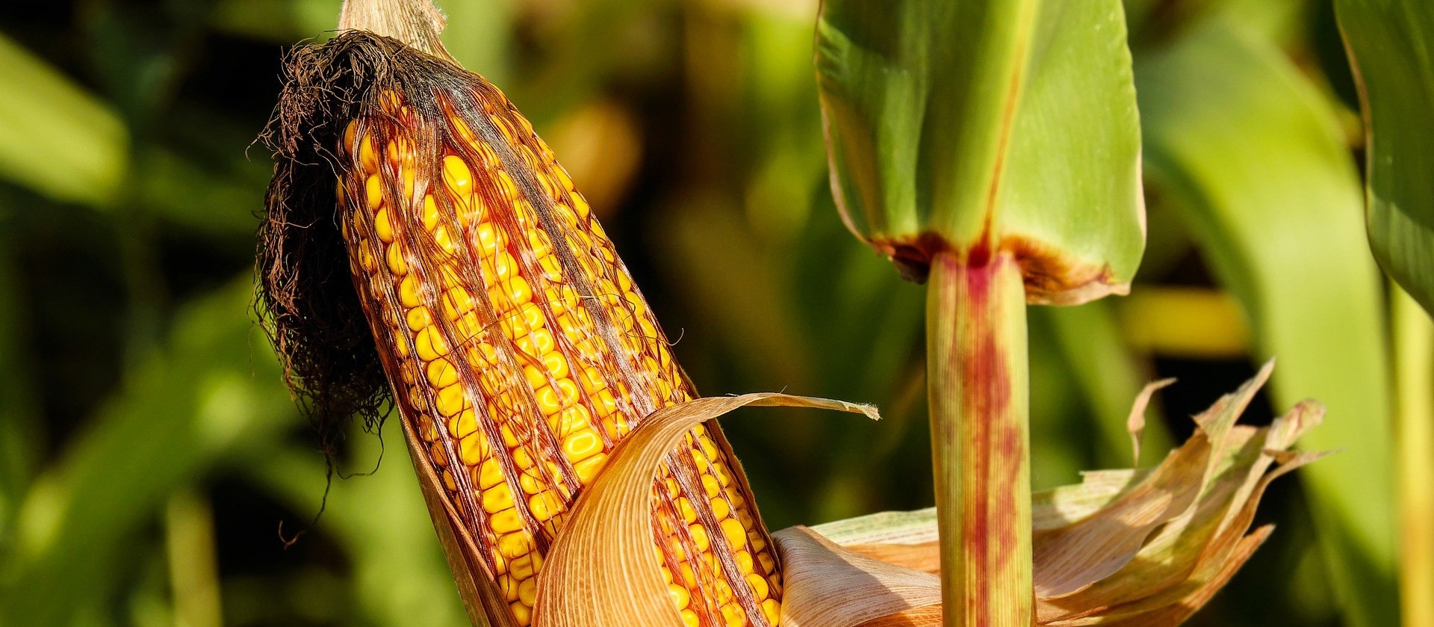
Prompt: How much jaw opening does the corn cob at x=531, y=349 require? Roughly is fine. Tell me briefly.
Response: 0.06 metres wide.

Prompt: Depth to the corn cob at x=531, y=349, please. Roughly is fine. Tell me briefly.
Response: That's 0.31 metres.

